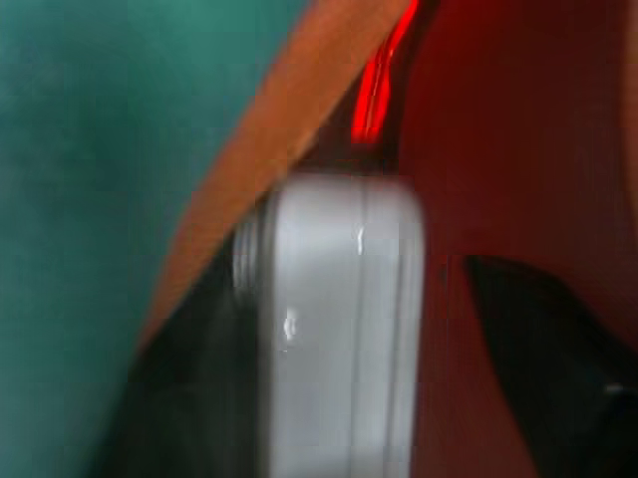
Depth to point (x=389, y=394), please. Approx. 87mm.
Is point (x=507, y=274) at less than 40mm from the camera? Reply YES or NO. NO.
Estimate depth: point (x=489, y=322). Approx. 82mm.
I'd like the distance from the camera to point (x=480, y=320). Approx. 84mm.
